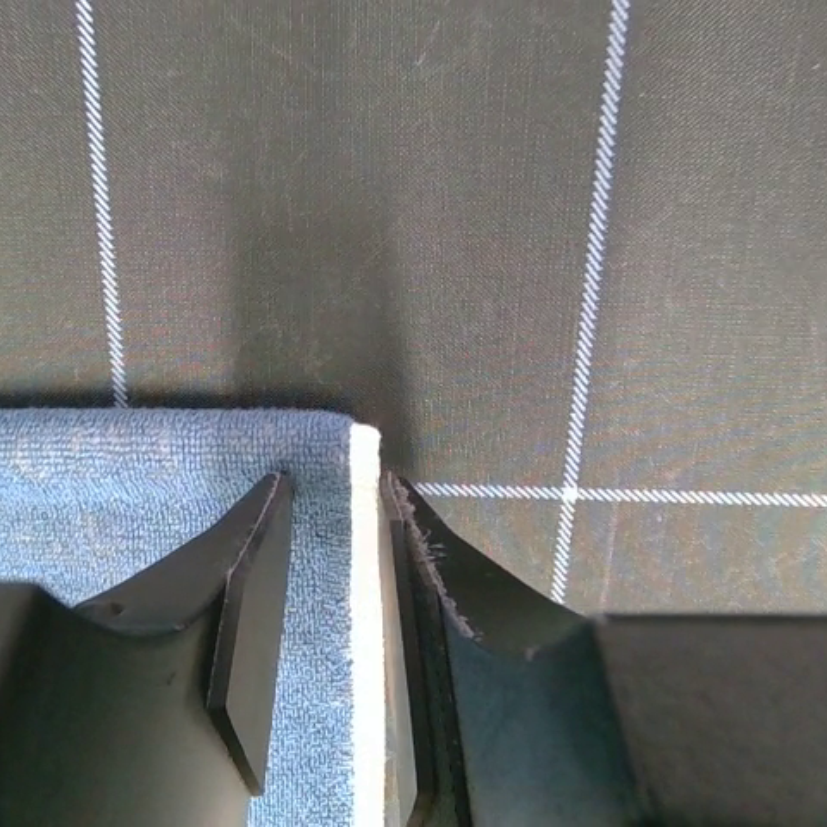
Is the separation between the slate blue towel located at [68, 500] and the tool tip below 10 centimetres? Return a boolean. True
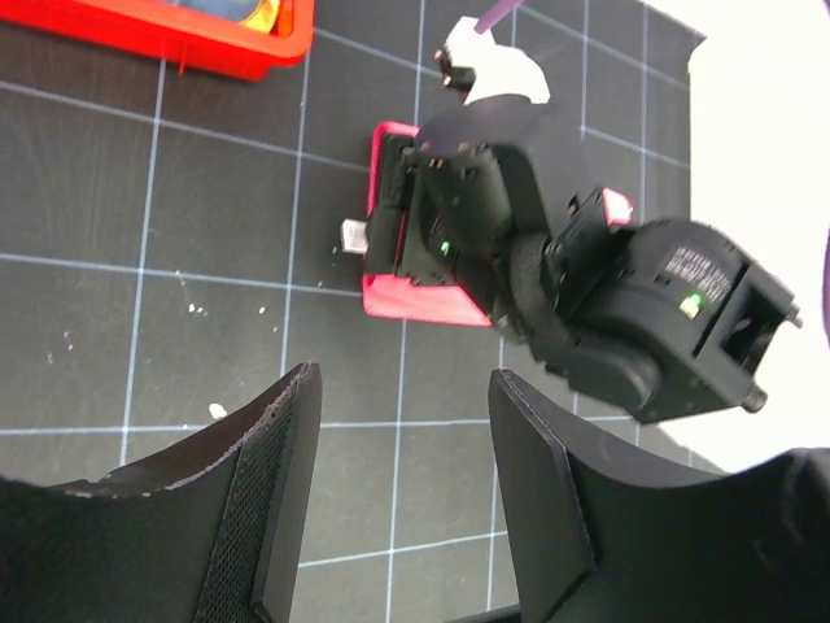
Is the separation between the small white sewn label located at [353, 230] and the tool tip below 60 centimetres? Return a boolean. True
